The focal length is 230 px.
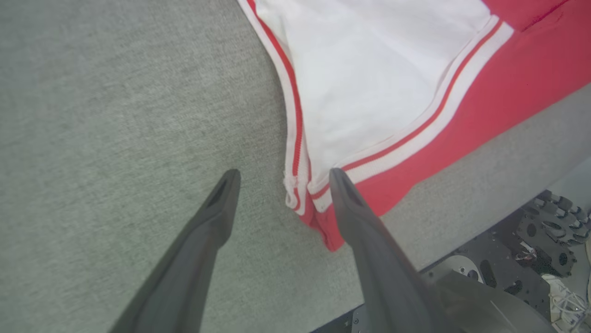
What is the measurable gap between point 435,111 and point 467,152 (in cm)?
4.1

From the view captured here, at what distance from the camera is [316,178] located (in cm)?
12.5

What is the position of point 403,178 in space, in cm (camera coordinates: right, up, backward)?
(6.6, -1.2, -13.9)

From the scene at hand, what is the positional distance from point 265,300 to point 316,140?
0.318ft

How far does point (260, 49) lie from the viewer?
12.6cm

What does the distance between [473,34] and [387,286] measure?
174 mm

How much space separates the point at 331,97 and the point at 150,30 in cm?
10.3

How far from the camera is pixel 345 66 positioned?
127 mm

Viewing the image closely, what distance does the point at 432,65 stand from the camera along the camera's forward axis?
141 millimetres

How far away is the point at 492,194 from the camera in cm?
16.0

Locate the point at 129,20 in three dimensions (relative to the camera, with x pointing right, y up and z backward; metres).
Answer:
(-0.089, 0.073, -0.115)

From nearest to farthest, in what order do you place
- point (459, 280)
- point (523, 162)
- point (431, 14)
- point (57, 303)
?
point (57, 303), point (431, 14), point (523, 162), point (459, 280)

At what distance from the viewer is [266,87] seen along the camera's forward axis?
4.96 inches

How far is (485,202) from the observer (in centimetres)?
15.9

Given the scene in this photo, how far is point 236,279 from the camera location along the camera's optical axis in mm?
125

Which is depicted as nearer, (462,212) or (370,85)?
(370,85)

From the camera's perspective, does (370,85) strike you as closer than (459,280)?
Yes

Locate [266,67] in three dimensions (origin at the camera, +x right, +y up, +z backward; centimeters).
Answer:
(-1.7, 5.1, -12.6)

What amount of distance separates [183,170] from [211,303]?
75 mm

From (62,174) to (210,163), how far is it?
0.240 feet

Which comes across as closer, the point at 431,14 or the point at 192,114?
the point at 192,114

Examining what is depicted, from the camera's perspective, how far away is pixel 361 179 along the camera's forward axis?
0.13 metres

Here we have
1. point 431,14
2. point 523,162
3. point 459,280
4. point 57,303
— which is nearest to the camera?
point 57,303
